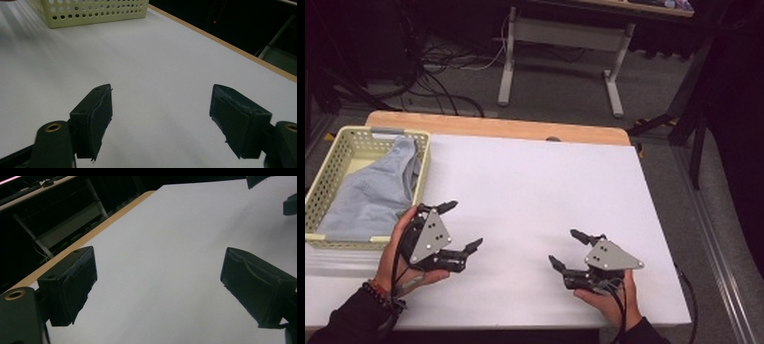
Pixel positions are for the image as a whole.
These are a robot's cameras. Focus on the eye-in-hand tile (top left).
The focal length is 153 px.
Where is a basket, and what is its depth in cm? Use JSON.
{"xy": [87, 11], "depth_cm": 33.9}
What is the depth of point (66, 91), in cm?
19.7
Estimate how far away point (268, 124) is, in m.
0.066
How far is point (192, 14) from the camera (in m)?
1.650
